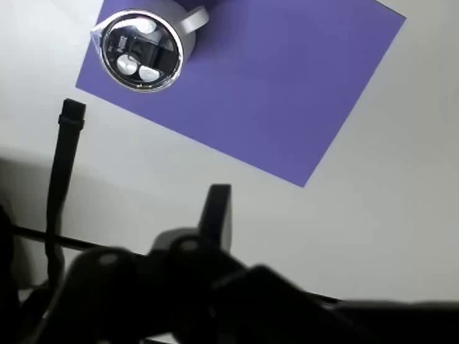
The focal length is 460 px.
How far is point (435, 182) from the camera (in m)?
0.65
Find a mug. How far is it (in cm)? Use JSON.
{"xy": [147, 36], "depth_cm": 46.3}
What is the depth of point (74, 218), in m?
0.66
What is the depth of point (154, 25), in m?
0.45
